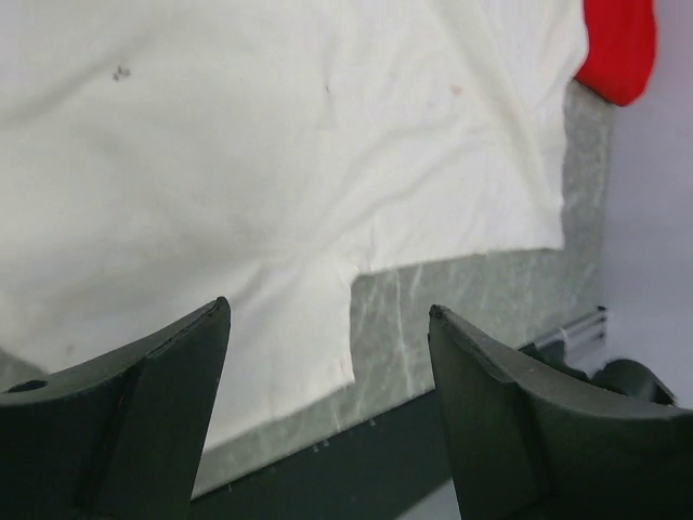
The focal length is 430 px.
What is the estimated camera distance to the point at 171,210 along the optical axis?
0.242 meters

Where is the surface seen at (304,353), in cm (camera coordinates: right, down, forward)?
(-3.0, 6.9, 32.0)

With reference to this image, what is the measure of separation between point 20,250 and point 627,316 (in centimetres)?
84.5

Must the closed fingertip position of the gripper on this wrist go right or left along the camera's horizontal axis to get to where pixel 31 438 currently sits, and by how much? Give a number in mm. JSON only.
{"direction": "left", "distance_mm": 37}

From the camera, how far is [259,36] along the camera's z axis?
0.263 m

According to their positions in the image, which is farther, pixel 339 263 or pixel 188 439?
pixel 339 263

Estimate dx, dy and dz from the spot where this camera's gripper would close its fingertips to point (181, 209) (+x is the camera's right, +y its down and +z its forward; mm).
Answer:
(-89, -49, 97)

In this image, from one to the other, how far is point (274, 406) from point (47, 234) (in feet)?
0.600

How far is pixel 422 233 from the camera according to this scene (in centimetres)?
39.2

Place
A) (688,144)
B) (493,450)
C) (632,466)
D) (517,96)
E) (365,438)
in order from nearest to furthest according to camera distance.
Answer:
1. (632,466)
2. (493,450)
3. (365,438)
4. (517,96)
5. (688,144)

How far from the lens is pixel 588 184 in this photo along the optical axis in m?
0.638

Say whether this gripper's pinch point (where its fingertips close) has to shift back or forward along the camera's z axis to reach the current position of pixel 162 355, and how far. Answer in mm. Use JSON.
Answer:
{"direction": "back", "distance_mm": 53}

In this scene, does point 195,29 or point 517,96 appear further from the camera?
point 517,96

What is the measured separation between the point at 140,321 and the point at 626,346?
0.802m

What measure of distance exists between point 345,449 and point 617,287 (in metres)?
0.617

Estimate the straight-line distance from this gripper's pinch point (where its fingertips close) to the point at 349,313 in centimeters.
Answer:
19.7

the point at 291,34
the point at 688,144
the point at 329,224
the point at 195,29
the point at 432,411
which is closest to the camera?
the point at 195,29

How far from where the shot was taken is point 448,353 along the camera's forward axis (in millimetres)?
122

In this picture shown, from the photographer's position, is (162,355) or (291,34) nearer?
(162,355)

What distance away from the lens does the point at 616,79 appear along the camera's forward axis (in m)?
0.596

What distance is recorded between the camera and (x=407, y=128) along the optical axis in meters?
0.362

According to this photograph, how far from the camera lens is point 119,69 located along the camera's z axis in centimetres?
21.6

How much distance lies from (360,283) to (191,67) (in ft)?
0.640

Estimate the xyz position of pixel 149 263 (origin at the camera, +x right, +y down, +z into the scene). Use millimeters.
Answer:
(-110, 1, 238)

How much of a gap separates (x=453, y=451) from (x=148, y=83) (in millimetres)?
229

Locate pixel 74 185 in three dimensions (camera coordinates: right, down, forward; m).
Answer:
(-0.135, -0.038, 0.210)

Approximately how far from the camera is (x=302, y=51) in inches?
11.22
